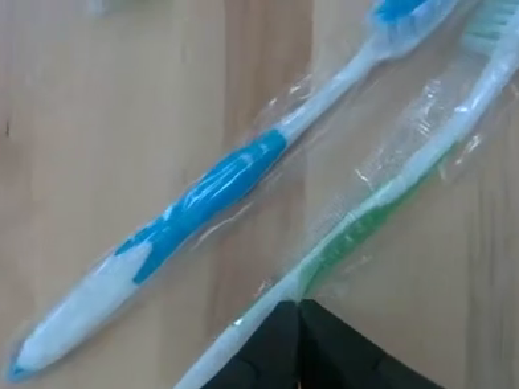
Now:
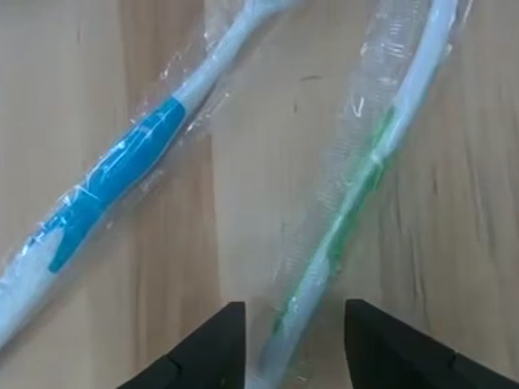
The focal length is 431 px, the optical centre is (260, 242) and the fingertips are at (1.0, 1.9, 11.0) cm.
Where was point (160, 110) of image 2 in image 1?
[263, 142]
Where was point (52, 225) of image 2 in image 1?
[142, 237]
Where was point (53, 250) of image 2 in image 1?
[139, 264]
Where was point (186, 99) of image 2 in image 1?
[288, 134]
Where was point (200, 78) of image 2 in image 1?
[303, 115]
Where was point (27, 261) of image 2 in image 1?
[110, 271]
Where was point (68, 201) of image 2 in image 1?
[160, 218]
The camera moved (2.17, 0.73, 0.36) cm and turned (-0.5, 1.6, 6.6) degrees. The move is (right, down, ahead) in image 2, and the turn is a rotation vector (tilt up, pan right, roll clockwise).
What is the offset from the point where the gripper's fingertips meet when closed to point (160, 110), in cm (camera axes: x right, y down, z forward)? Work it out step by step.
Match in image 1: (263, 142)
Lens distortion: small
Corrected for the turn = (263, 142) rotated by (0.5, -1.6, -6.6) degrees = (239, 139)
Parallax in x = 239 - 160 = 79 px
Pixels from centre = 239 - 260 = -21 px
Depth = (focal length * move right - pixels from centre * move ahead) / parallax = (431 * 2.17 - (-21) * 0.36) / 79 = (935.27 - (-7.56)) / 79 = 942.83 / 79 = 11.9 cm
Right of the camera = (x - centre x) * depth / focal length = (160 - 260) * 11.9 / 431 = -2.8 cm
Down from the camera = (y - centre y) * depth / focal length = (110 - 242) * 11.9 / 431 = -3.6 cm
Offset = (right, down, depth) - fingertips = (-2.8, -3.6, 11.9) - (1.0, 1.9, 11.0) = (-3.8, -5.5, 0.9) cm
Between the fingers? no
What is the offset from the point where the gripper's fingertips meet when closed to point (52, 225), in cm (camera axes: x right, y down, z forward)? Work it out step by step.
Match in image 1: (142, 237)
Lens distortion: small
Corrected for the turn = (142, 237) rotated by (0.5, -1.6, -6.6) degrees = (129, 248)
Parallax in x = 129 - 52 = 77 px
Pixels from centre = 129 - 260 = -131 px
Depth = (focal length * move right - pixels from centre * move ahead) / parallax = (431 * 2.17 - (-131) * 0.36) / 77 = (935.27 - (-47.16)) / 77 = 982.43 / 77 = 12.8 cm
Right of the camera = (x - centre x) * depth / focal length = (52 - 260) * 12.8 / 431 = -6.2 cm
Down from the camera = (y - centre y) * depth / focal length = (225 - 242) * 12.8 / 431 = -0.5 cm
Offset = (right, down, depth) - fingertips = (-6.2, -0.5, 12.8) - (1.0, 1.9, 11.0) = (-7.2, -2.4, 1.8) cm
Between the fingers? no
